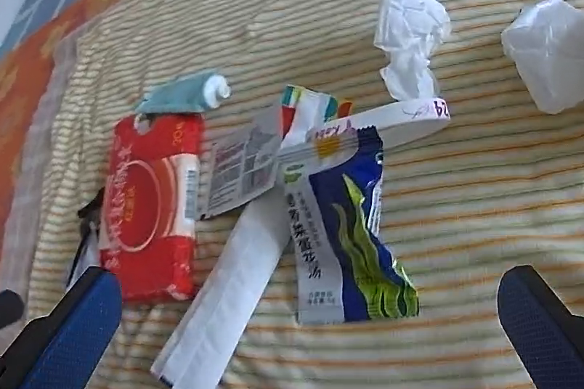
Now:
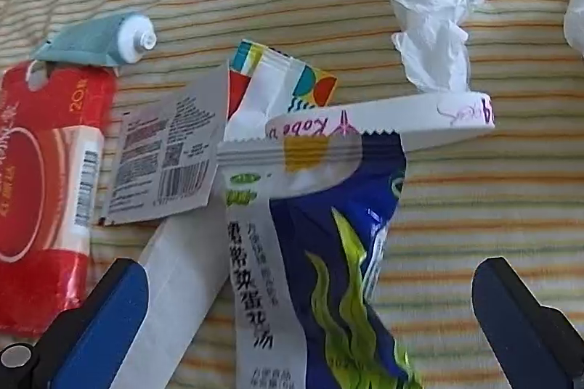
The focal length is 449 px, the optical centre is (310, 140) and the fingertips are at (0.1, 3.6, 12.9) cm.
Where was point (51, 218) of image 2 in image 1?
[167, 217]
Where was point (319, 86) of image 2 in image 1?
[341, 109]
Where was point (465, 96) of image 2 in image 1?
[424, 100]
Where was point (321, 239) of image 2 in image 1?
[339, 194]
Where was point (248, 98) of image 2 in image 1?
[295, 122]
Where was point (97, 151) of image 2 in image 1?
[196, 170]
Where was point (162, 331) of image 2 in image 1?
[248, 275]
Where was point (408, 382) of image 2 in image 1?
[406, 287]
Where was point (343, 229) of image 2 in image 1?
[350, 185]
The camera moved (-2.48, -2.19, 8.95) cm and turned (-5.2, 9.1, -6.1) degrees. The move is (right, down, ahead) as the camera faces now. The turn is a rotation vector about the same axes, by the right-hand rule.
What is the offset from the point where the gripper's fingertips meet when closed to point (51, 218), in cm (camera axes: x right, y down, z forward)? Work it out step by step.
Match in image 1: (167, 217)
Lens distortion: too large to triangulate
Depth by eye: about 17.0 cm
Right of the camera: about -11.3 cm
Down from the camera: about 3.4 cm
Offset = (right, down, depth) - fingertips = (-11.3, 3.4, 17.0) - (0.1, 3.6, 12.9) = (-11.4, -0.2, 4.1) cm
If I closed now, would that point be between the fingertips? no
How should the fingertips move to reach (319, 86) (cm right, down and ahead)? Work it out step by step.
Match in image 1: (341, 109)
Lens distortion: small
Without the rotation = (341, 109) rotated by (5.2, -9.1, 6.1) degrees = (275, 67)
Disparity in x = 275 - 319 = -44 px
Pixels from centre = 275 - 310 = -35 px
Depth = (focal length * move right - pixels from centre * move ahead) / disparity = (449 * (-2.48) - (-35) * 8.95) / (-44) = (-1113.52 - (-313.25)) / (-44) = -800.27 / (-44) = 18.2 cm
Right of the camera = (x - centre x) * depth / focal length = (319 - 310) * 18.2 / 449 = 0.4 cm
Down from the camera = (y - centre y) * depth / focal length = (86 - 140) * 18.2 / 449 = -2.2 cm
Offset = (right, down, depth) - fingertips = (0.4, -2.2, 18.2) - (0.1, 3.6, 12.9) = (0.3, -5.8, 5.3) cm
If I closed now, would that point be between the fingertips? no
